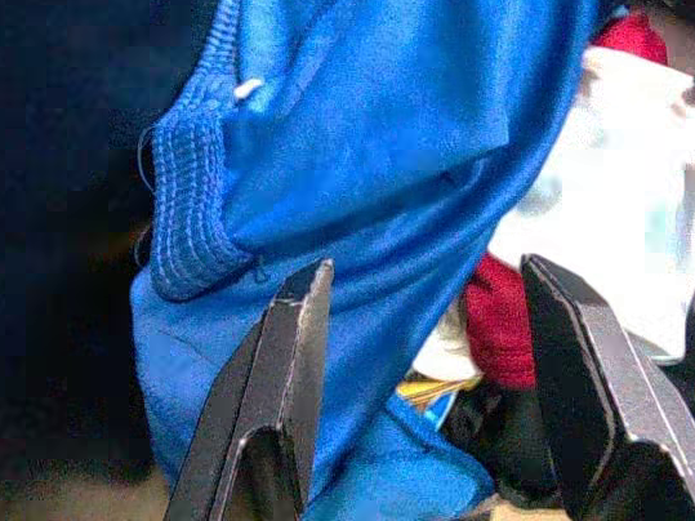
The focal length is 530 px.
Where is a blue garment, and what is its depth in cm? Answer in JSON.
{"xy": [382, 96], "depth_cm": 16.4}
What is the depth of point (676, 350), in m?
0.22
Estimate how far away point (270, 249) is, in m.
0.17
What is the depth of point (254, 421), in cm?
7.0
